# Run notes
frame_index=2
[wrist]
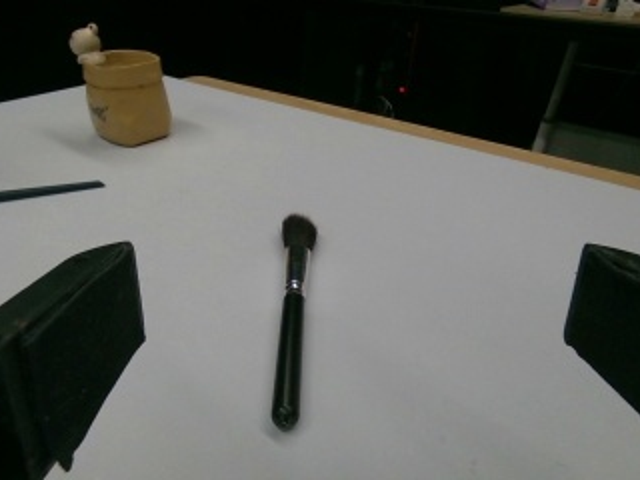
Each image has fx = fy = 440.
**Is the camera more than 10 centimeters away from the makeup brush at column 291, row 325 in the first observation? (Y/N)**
Y

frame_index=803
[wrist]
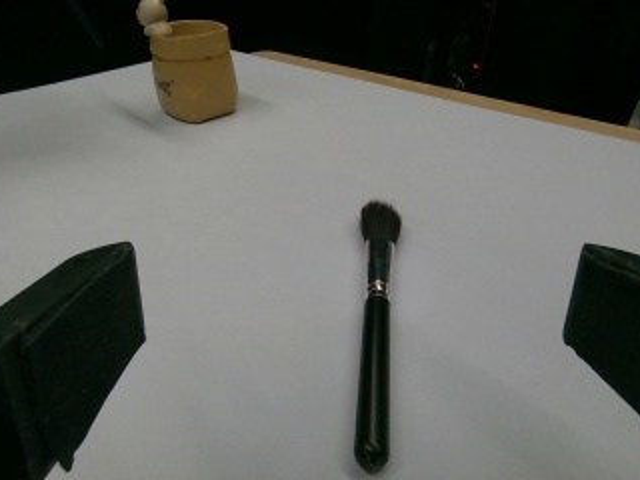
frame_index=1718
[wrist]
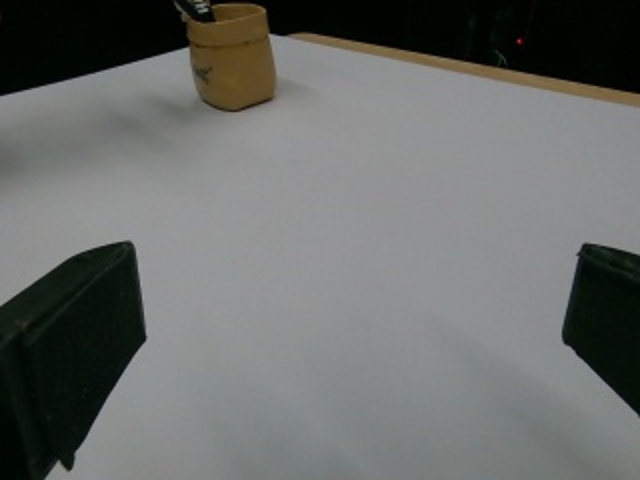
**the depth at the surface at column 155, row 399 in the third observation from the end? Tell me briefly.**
The depth is 18.7 centimeters.

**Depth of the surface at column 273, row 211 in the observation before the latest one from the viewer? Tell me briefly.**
Approximately 27.8 centimeters.

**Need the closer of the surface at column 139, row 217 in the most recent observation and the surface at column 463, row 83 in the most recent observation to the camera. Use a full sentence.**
The surface at column 139, row 217 in the most recent observation is nearer the lens.

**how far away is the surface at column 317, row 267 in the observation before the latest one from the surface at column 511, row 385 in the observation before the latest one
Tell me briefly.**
They're about 10.6 centimeters apart.

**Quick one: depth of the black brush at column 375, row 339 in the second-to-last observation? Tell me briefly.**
Maybe 17.5 centimeters.

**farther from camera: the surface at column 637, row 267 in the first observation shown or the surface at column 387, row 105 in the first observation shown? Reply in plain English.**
The surface at column 387, row 105 in the first observation shown.

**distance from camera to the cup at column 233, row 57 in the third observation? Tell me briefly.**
Roughly 37.2 centimeters.

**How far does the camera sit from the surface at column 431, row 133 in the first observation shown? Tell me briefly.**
Maybe 54.1 centimeters.

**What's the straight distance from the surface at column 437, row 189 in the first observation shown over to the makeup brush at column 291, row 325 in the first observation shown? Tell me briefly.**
Straight line: 21.0 centimeters.

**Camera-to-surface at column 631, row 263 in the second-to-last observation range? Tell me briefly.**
Roughly 8.2 centimeters.

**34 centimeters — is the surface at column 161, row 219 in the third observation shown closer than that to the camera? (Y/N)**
Y

